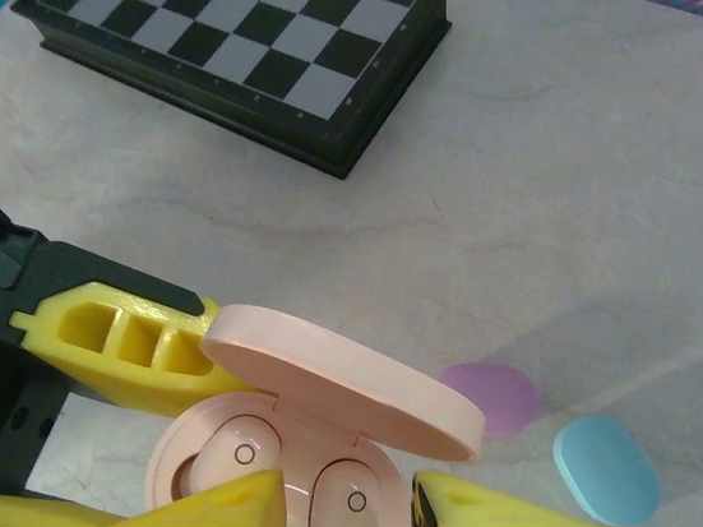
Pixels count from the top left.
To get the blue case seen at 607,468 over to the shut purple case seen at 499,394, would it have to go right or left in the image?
Left.
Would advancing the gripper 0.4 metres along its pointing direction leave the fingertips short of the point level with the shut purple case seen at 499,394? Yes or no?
No.
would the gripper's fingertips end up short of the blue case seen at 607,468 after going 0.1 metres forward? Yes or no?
Yes.
